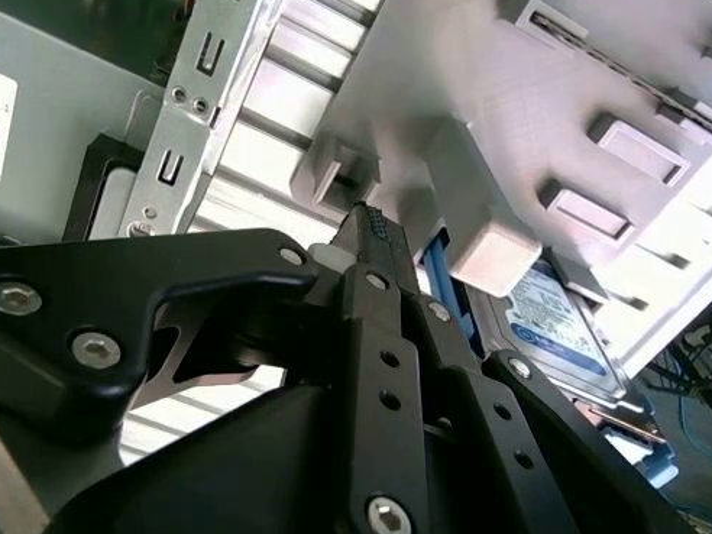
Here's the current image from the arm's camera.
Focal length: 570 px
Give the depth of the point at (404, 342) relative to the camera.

0.102 metres

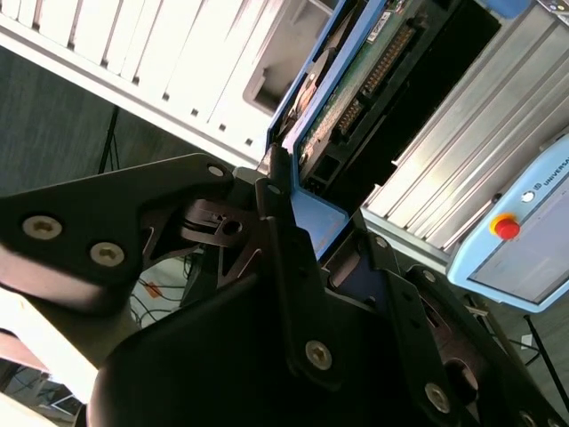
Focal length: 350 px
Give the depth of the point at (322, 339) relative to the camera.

0.070 metres

